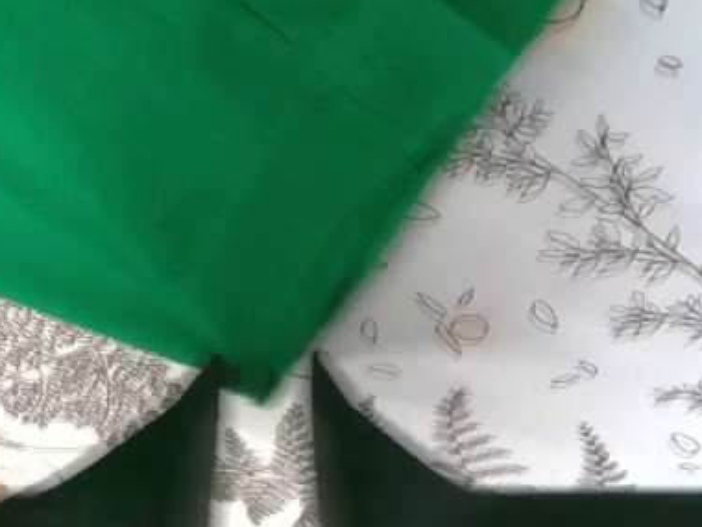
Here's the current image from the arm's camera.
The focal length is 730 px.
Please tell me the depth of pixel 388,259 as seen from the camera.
0.135 m
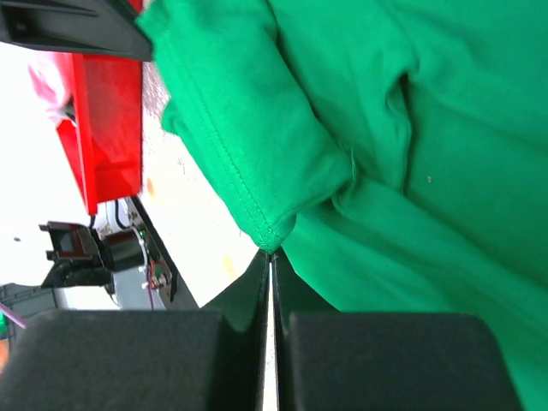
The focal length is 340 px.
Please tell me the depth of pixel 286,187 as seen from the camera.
0.151 m
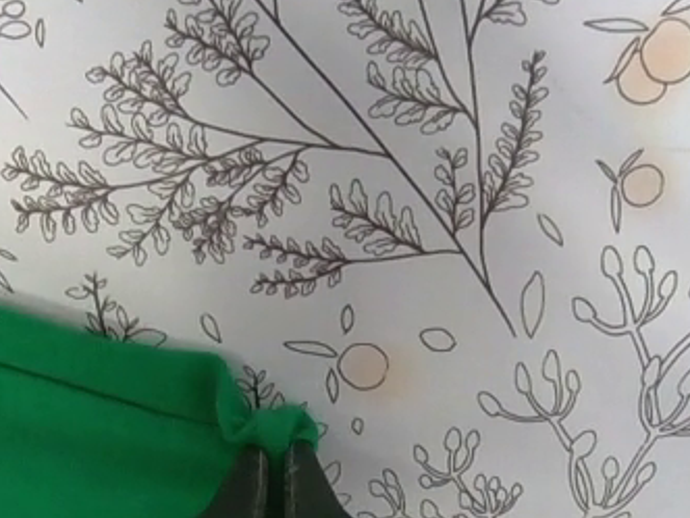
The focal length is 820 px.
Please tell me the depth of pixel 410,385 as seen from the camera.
0.146 m
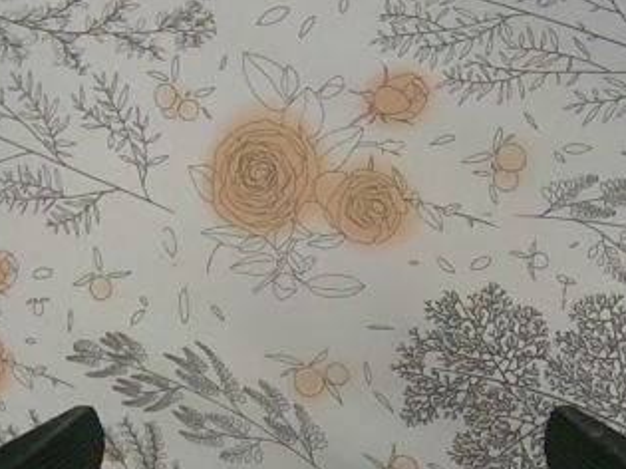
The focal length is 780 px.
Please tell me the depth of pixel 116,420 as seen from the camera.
0.299 m
